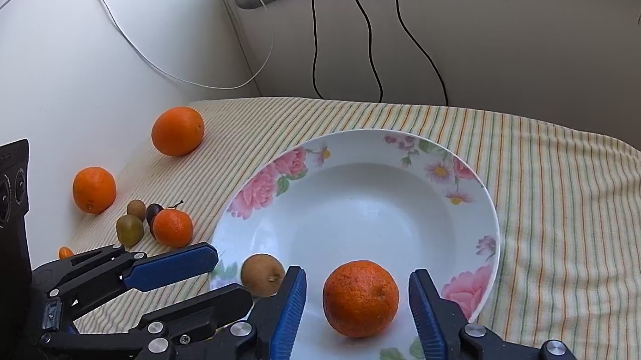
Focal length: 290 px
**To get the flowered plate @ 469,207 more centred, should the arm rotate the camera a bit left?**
No.

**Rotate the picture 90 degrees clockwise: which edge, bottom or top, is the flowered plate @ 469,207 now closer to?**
Bottom.

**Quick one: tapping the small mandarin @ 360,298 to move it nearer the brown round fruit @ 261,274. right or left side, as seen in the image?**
Right.

